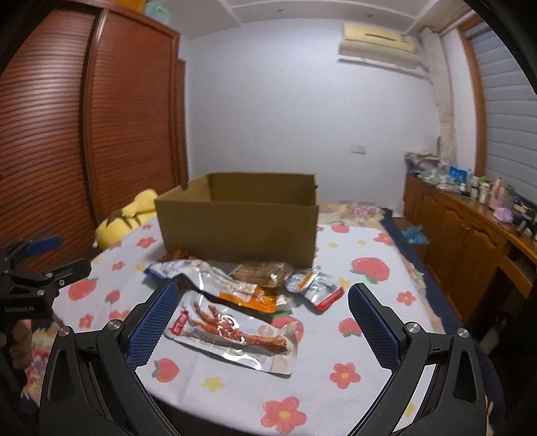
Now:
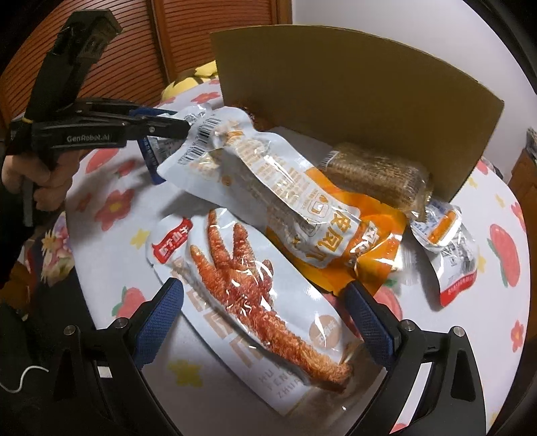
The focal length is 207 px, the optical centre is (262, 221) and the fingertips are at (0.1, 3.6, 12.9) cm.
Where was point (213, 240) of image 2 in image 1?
[202, 314]
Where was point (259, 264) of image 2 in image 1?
[226, 316]
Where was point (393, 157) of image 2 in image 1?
[269, 262]
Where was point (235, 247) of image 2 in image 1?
[213, 313]
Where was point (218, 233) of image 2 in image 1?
[202, 311]
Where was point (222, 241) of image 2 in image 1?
[206, 313]
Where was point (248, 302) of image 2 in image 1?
[229, 331]
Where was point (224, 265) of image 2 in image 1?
[212, 321]
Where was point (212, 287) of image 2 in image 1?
[211, 331]
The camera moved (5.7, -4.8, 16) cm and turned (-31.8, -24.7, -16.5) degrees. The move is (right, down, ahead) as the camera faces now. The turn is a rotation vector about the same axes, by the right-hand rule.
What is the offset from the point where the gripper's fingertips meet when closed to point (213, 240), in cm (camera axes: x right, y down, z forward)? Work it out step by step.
Same point in image 1: (202, 314)
Lens distortion: too large to triangulate
Depth by eye ≈ 12.4 cm
Right of the camera = (x - centre x) * depth / focal length = (213 - 262) * 12.4 / 207 = -2.9 cm
Down from the camera = (y - centre y) * depth / focal length = (240 - 221) * 12.4 / 207 = 1.1 cm
From the fingertips = (right, down, depth) - fingertips = (-2.9, 1.1, 12.4) - (0.1, 3.6, 12.9) = (-3.0, -2.5, -0.5) cm
Is that point where the fingertips would close? no
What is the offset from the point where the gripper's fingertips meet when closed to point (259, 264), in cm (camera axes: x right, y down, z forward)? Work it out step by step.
Same point in image 1: (226, 316)
Lens distortion: too large to triangulate
Depth by eye ≈ 11.5 cm
Right of the camera = (x - centre x) * depth / focal length = (259 - 262) * 11.5 / 207 = -0.2 cm
Down from the camera = (y - centre y) * depth / focal length = (264 - 221) * 11.5 / 207 = 2.4 cm
From the fingertips = (right, down, depth) - fingertips = (-0.2, 2.4, 11.5) - (0.1, 3.6, 12.9) = (-0.3, -1.2, -1.4) cm
Is that point where the fingertips would close? maybe
